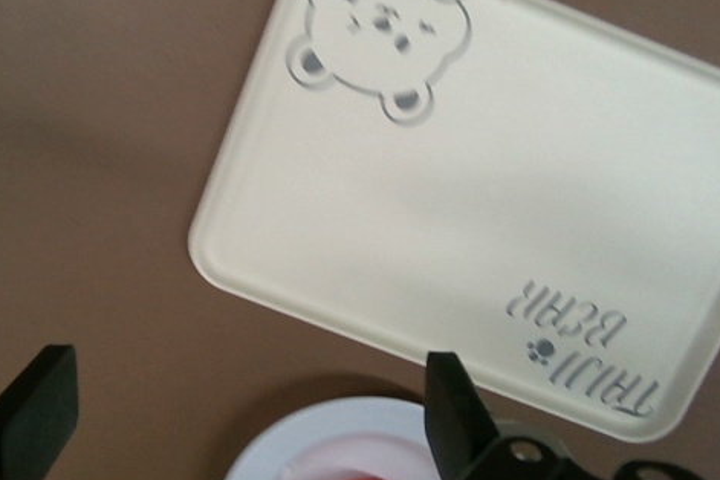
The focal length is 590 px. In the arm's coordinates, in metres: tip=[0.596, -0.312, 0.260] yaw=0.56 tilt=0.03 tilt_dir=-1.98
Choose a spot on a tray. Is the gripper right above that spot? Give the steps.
Tray: at (470, 168)
Going straight down, the gripper lands at: (283, 209)
Error right in the picture ~ 0.130 m
Error up in the picture ~ 0.027 m
Picture right, in the arm's axes = (cos(yaw), sin(yaw)) = (cos(0.56), sin(0.56)) = (0.847, 0.531)
Picture up, in the arm's axes = (-sin(yaw), cos(yaw)) = (-0.531, 0.847)
Move = error right * picture right + error up * picture up = 0.130 * (0.847, 0.531) + 0.027 * (-0.531, 0.847) = (0.096, 0.092) m
New position = tip + move = (0.596, -0.312) + (0.096, 0.092) = (0.692, -0.220) m
Distance to move = sqrt(0.096**2 + 0.092**2) = 0.133 m
Lined up (within 0.02 m)? 0.133 >= 0.02, so no
